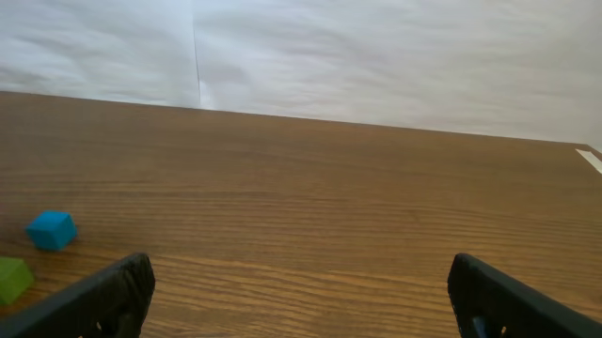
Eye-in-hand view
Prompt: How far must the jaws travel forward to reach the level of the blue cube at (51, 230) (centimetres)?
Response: 15.6cm

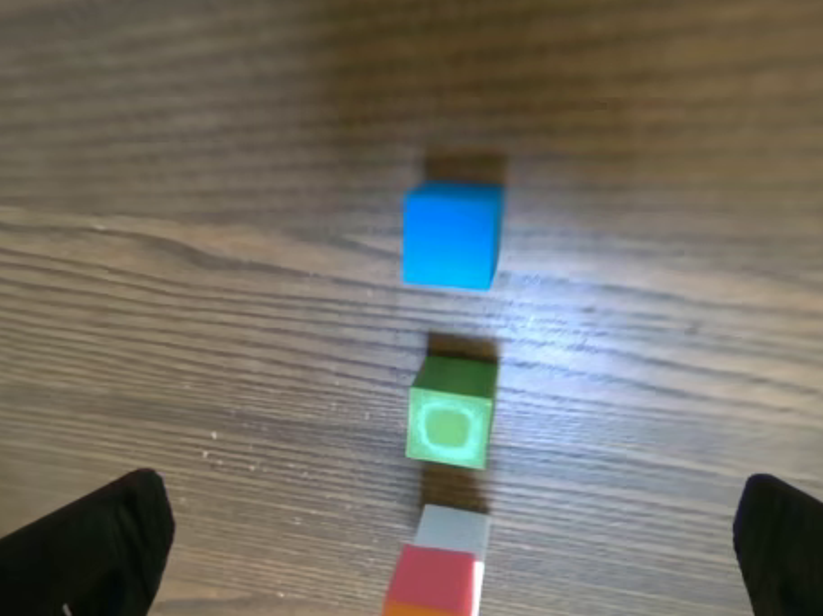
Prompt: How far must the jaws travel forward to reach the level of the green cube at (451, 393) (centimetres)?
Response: 7.9cm

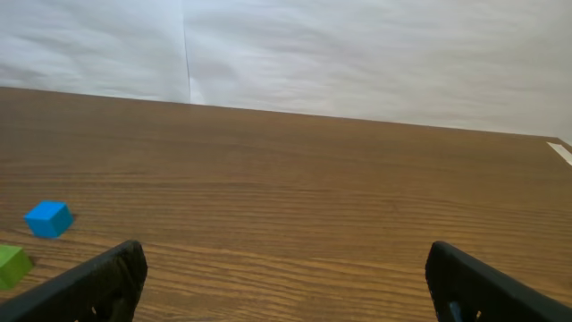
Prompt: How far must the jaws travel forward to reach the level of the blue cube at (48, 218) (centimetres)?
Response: 15.6cm

